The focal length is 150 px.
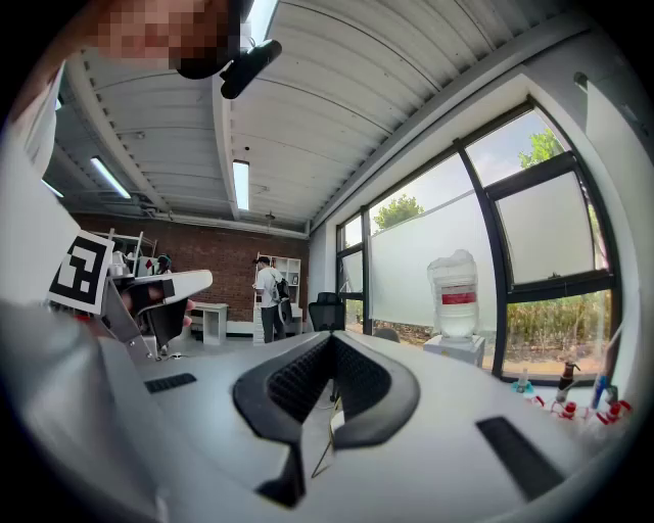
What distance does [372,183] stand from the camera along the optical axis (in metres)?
1.941

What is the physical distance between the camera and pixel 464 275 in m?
0.654

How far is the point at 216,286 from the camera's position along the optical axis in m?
2.940

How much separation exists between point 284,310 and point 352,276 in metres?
1.355

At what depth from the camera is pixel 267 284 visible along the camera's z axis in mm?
2379

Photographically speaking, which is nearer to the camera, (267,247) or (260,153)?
(260,153)

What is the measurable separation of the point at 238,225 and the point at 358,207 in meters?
2.658

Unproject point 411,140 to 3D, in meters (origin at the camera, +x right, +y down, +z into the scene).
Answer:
(0.854, -1.275, 1.305)

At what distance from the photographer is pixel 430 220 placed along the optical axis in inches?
58.14

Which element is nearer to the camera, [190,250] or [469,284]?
[469,284]

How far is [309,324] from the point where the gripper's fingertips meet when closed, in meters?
3.738

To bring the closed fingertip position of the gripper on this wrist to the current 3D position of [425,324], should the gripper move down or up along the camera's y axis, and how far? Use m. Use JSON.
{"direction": "down", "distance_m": 0.641}

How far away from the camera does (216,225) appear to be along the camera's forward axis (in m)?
2.969

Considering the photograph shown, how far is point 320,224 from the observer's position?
3.492 metres

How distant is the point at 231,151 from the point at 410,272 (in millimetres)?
2747

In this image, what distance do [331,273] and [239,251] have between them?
7.202 ft

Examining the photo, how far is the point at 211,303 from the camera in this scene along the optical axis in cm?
270.2

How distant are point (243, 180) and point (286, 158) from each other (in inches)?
25.59

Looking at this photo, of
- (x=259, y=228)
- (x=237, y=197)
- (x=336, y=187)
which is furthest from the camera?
(x=259, y=228)

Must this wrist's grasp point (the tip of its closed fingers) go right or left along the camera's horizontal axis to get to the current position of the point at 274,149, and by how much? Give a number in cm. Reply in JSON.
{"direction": "left", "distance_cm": 73.9}

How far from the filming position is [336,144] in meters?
1.648

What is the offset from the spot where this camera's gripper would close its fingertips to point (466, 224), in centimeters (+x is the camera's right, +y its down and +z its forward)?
(123.2, -36.8, 101.4)

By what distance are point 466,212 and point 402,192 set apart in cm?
94.0

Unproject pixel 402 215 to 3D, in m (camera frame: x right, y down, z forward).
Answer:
(0.913, -0.570, 1.861)

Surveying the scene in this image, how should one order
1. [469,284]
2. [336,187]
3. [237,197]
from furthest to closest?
[336,187], [237,197], [469,284]

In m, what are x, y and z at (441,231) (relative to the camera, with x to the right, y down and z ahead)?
(1.112, -0.277, 1.352)

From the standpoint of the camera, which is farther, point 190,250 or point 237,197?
point 190,250
